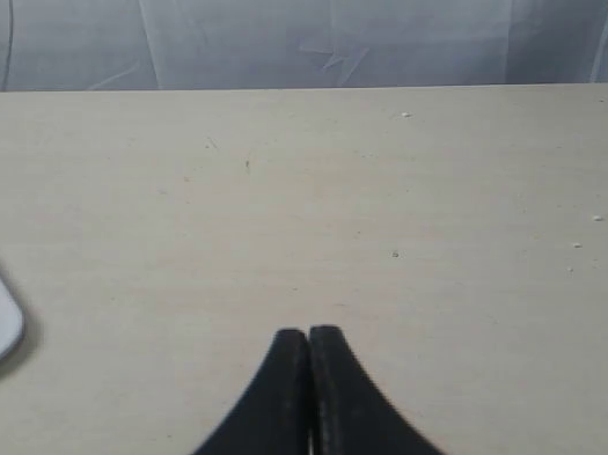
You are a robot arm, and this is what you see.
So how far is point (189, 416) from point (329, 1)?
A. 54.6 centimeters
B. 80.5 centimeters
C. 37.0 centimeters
A

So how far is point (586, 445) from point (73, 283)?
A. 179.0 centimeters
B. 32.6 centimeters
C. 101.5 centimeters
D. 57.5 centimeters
B

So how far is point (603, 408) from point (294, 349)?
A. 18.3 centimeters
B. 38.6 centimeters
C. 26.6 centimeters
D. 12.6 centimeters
C

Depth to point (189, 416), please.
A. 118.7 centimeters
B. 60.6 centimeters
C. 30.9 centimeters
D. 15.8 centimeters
C

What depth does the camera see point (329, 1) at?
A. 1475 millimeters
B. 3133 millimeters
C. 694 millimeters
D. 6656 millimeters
C

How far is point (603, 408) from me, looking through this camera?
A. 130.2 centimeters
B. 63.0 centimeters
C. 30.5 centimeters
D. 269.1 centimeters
C

